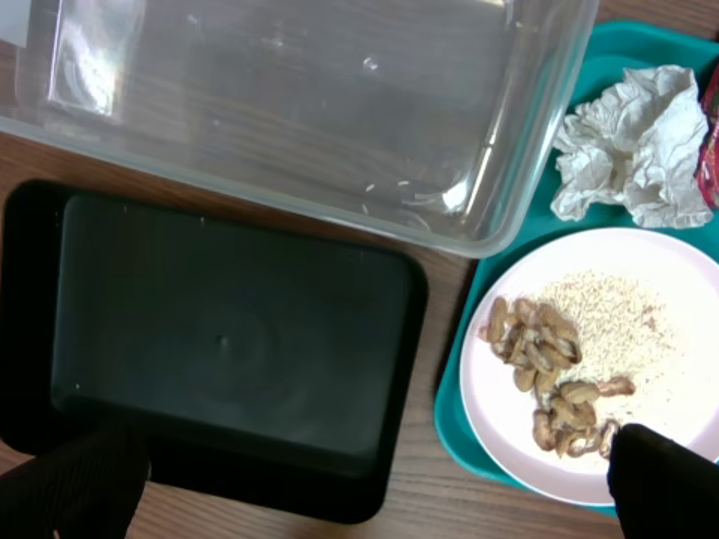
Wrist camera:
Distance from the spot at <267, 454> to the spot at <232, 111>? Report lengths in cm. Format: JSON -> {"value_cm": 24.3}
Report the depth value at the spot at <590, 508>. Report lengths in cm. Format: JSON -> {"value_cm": 34.1}
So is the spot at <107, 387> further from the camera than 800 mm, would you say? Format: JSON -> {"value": false}
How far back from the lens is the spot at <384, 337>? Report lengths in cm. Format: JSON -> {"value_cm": 33.8}
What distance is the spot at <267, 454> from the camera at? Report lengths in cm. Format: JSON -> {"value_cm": 36.0}
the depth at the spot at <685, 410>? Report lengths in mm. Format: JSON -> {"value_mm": 312}
